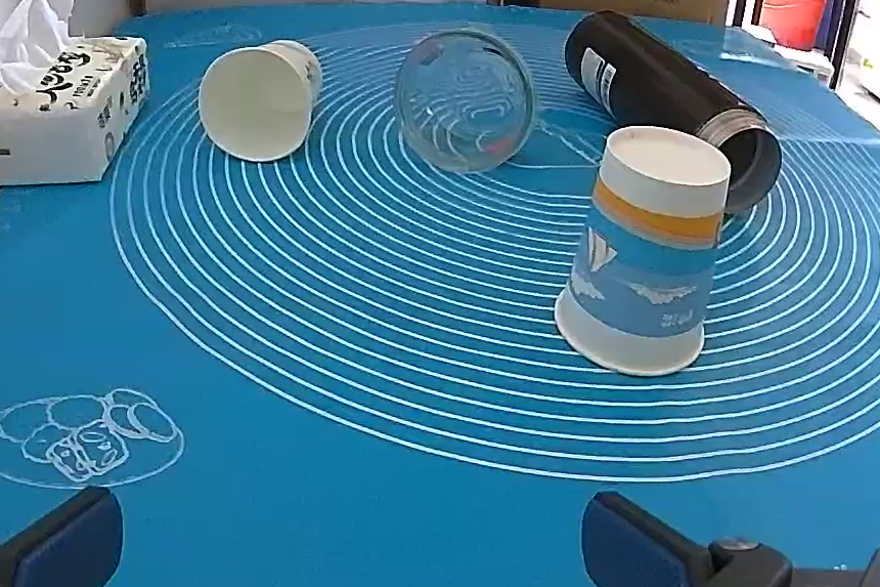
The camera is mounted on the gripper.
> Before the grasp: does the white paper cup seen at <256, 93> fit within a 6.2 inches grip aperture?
yes
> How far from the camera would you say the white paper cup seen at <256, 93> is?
16.8 inches
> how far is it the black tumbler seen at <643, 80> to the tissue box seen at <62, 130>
13.9 inches
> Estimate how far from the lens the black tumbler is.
17.4 inches
